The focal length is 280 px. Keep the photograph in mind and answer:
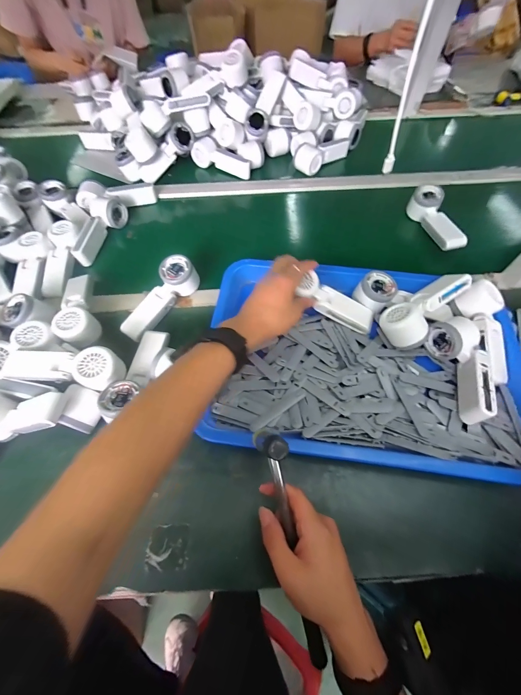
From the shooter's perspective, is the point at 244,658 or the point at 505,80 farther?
the point at 505,80

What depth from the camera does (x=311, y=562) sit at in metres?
0.273

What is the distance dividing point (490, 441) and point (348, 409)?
190 millimetres

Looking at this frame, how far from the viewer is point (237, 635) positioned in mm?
521

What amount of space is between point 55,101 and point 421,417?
157.9 cm

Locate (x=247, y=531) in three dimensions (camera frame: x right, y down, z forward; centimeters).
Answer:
(-1.6, 23.0, 34.6)

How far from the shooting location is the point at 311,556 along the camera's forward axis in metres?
0.275

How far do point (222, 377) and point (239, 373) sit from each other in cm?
12.6

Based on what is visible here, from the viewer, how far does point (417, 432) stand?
14.50 inches

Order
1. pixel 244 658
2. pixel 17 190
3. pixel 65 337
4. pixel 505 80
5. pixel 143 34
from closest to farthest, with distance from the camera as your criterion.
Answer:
1. pixel 65 337
2. pixel 244 658
3. pixel 17 190
4. pixel 505 80
5. pixel 143 34

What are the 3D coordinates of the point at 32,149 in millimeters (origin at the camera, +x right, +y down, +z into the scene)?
(-742, -645, 902)

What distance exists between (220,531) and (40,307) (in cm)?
46.7

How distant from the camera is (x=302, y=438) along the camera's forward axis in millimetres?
371

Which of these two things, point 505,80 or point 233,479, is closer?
point 233,479

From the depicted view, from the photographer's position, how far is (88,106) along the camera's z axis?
882 mm

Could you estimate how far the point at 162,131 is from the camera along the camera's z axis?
679mm

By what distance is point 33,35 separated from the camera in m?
1.104

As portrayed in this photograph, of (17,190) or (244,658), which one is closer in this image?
(244,658)

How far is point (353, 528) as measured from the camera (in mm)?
346

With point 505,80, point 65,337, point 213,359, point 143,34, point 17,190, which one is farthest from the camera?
point 143,34

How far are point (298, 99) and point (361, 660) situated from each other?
1.082 metres

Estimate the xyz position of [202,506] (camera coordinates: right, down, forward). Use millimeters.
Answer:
(-76, 210, 366)

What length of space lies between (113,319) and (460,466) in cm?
59.6
